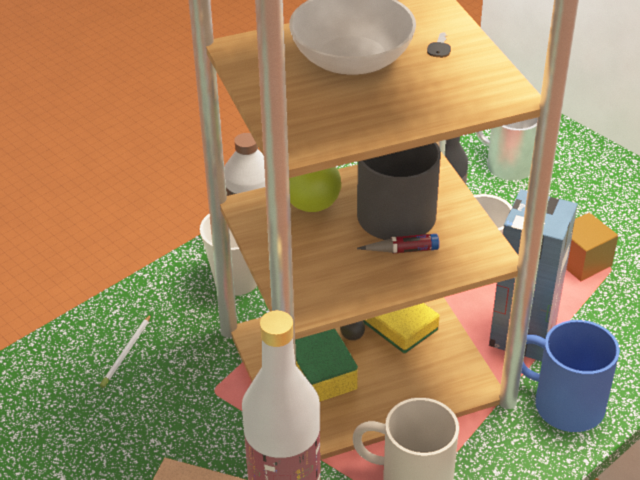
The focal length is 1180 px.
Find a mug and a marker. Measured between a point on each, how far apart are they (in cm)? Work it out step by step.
Mug: at (414, 434), depth ≈ 131.6 cm
Marker: at (405, 244), depth ≈ 125.9 cm
Gap in the image plane ≈ 21.3 cm
Depth gap = 131.6 − 125.9 = 5.7 cm
Straight-line distance = √(gap in the image plane² + depth gap²) = √(21.3² + 5.7²) = 22.0 cm
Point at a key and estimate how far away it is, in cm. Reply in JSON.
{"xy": [439, 47], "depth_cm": 118.3}
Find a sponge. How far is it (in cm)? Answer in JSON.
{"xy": [326, 364], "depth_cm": 137.8}
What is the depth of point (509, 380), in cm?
135.7
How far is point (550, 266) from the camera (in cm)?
134.1
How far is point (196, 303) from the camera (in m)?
1.53
